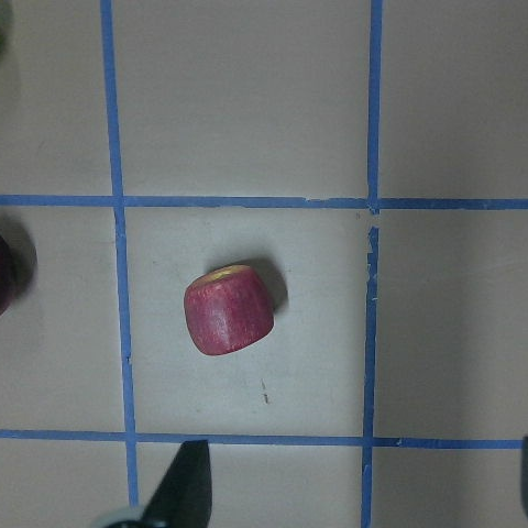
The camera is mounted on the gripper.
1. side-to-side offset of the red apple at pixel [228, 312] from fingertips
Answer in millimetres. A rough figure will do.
Looks like 97 millimeters left.
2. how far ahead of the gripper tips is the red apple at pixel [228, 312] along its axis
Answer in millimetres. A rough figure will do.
About 280 millimeters along the axis.
